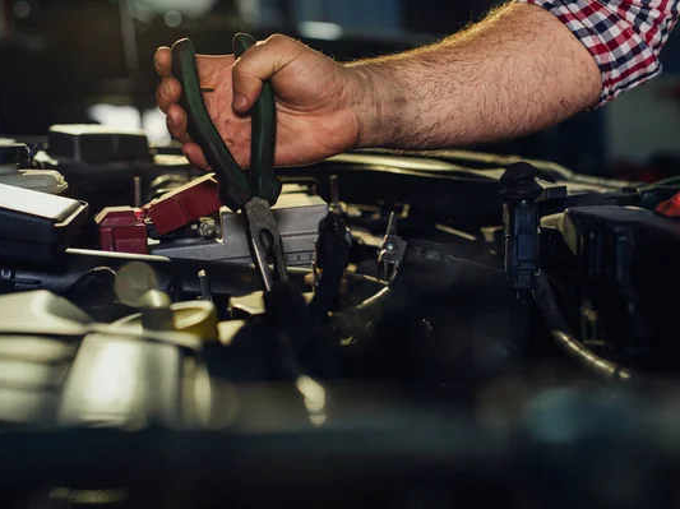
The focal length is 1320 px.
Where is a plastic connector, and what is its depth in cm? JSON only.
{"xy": [123, 230], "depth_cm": 109.8}
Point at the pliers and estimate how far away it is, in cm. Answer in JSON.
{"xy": [226, 163], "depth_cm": 103.2}
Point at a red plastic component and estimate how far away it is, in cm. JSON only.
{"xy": [184, 204], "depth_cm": 112.1}
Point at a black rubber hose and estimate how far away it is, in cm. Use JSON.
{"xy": [572, 339], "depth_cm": 92.9}
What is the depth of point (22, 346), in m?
0.794
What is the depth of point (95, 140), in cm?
138.0
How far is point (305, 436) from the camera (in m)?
0.708
